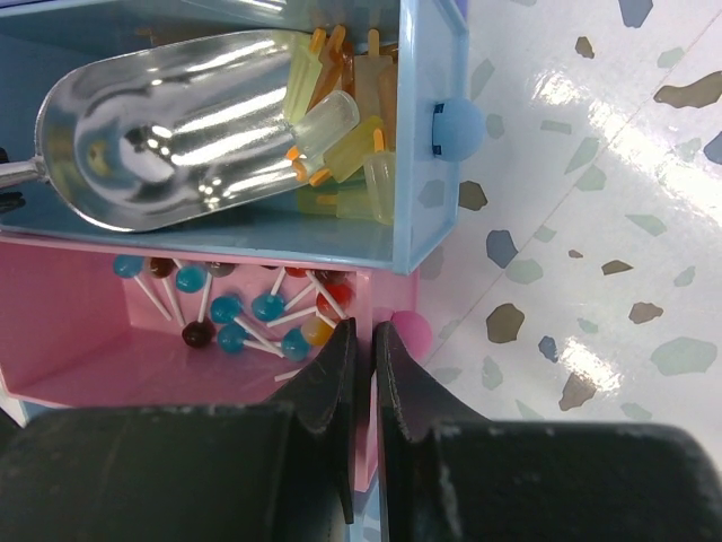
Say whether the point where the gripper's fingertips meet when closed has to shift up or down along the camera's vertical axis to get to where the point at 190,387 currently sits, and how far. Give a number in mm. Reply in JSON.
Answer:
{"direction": "down", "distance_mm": 32}

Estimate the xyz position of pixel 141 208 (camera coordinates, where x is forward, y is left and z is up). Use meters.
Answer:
(0.163, 0.085, 0.026)

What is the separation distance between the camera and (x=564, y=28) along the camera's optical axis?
150 millimetres

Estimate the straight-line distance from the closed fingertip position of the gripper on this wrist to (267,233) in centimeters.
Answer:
4.8

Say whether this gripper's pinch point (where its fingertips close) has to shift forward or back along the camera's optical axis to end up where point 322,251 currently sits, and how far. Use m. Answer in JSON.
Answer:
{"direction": "back", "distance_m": 0.023}

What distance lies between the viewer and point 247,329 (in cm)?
21.7

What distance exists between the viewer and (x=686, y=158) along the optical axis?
0.148 m

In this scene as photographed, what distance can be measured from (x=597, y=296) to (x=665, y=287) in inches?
0.90

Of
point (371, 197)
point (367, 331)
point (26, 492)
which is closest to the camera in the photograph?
point (26, 492)

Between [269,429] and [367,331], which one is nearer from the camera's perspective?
[269,429]

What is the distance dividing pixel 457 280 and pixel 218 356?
0.404ft

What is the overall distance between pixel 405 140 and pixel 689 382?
148mm

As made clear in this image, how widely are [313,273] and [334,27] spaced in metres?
0.096

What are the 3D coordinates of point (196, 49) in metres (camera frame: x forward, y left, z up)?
(0.154, 0.061, 0.080)

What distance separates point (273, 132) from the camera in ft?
0.546

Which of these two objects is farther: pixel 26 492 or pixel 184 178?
pixel 184 178

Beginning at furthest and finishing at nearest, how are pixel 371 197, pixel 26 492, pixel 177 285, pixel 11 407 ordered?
pixel 11 407 → pixel 177 285 → pixel 371 197 → pixel 26 492

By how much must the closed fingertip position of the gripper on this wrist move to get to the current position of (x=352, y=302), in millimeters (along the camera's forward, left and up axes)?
(51, 6, 7)

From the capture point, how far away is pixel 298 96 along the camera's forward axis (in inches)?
6.40

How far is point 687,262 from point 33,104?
0.853 ft

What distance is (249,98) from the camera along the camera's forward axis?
163mm

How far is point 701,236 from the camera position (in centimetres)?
15.3

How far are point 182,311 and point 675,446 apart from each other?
0.233 meters

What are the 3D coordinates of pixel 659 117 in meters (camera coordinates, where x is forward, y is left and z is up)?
(0.148, -0.098, 0.054)

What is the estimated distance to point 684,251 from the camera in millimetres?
156

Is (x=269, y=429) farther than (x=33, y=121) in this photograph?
No

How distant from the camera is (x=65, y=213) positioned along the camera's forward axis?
0.176 meters
